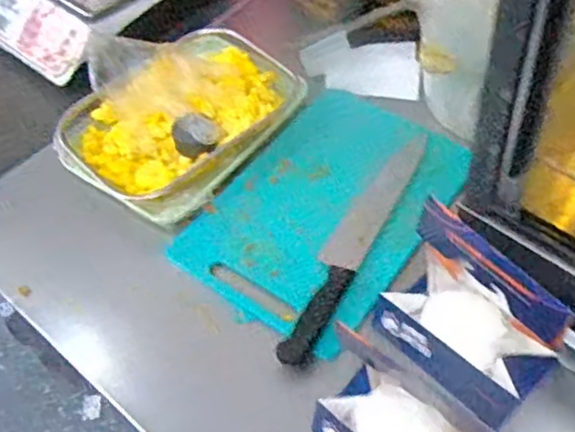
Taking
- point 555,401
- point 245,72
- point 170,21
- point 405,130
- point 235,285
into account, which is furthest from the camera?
point 170,21

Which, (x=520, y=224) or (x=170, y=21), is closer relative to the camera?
(x=520, y=224)

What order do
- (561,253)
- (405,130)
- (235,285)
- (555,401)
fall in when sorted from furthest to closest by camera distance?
(405,130) → (235,285) → (555,401) → (561,253)

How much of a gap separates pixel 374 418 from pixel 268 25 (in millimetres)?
630

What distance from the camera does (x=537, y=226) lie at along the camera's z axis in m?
0.57

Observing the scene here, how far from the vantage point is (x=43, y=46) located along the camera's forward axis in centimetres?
102.9

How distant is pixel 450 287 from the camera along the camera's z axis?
69.4cm

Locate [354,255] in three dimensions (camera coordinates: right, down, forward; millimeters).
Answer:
(79, 46, 760)

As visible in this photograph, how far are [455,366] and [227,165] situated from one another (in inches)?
15.31

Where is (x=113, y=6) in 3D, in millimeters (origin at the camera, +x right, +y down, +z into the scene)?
(-254, -306, 987)

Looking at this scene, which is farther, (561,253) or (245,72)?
(245,72)

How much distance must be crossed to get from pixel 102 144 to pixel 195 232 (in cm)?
19.9

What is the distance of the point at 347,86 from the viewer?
93.0 cm

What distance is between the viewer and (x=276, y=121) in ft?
2.92

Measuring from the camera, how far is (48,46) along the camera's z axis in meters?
1.02

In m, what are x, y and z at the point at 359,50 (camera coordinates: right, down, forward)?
(0.100, -0.228, 0.904)

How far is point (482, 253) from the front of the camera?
589 millimetres

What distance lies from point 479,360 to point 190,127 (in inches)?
17.37

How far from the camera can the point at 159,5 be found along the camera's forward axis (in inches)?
40.43

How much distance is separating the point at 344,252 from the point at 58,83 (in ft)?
1.72

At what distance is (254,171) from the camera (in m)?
0.86

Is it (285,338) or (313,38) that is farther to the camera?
(313,38)

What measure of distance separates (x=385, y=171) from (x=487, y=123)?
0.29 meters
